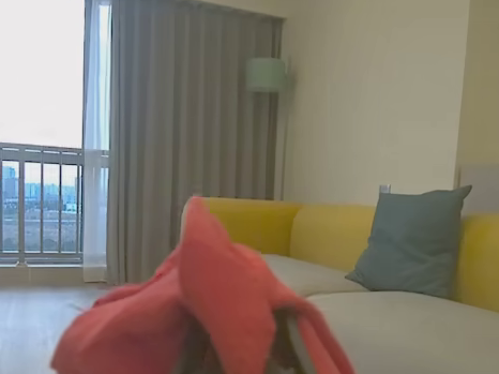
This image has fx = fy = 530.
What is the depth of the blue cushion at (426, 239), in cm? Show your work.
Real span ≈ 37.0 cm
Edges: (371, 230), (460, 245)
Span in pixels = sqrt((460 - 371)^2 + (245 - 230)^2) = 90 px
Distance from the camera = focal length * real span / span in pixels = 530 * 37.0 / 90 = 217.9 cm
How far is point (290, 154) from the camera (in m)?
3.95
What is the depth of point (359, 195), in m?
3.12
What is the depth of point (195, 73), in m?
3.81
